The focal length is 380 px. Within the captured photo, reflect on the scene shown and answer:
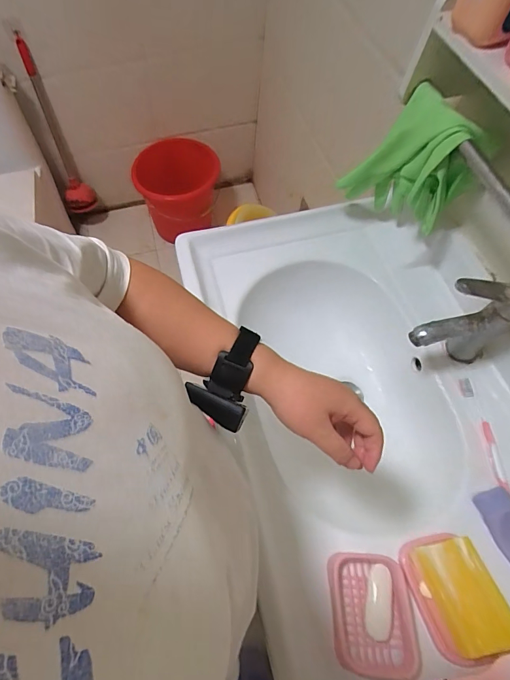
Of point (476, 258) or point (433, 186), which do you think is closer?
point (433, 186)

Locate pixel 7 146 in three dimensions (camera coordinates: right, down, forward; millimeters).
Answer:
(-853, -661, 1193)

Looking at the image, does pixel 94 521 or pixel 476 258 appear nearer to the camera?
pixel 94 521

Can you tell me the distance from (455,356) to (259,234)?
38.6 centimetres

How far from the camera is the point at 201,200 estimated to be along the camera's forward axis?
1.467 meters

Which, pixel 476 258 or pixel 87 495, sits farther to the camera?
pixel 476 258

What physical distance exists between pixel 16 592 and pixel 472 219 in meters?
0.735

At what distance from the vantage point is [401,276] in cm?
72.7

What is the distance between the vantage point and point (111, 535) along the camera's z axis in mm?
173

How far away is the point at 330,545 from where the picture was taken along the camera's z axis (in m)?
0.515

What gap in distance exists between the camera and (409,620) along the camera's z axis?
1.544ft

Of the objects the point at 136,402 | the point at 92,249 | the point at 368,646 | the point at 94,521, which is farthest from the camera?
the point at 368,646

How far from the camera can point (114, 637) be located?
0.509ft

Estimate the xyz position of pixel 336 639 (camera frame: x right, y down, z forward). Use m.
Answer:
(0.093, 0.365, 0.466)

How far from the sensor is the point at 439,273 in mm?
707

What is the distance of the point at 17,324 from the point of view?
180mm

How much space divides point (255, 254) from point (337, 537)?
19.16 inches

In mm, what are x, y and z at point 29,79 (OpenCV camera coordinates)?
(-810, -927, 1263)

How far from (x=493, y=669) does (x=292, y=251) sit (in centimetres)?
63.0

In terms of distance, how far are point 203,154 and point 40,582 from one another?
1.387 metres

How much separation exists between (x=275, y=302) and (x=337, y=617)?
20.02 inches

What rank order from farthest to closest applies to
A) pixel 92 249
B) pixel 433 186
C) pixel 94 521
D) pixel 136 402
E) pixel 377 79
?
pixel 377 79 > pixel 433 186 > pixel 92 249 > pixel 136 402 > pixel 94 521

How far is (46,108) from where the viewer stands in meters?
1.375
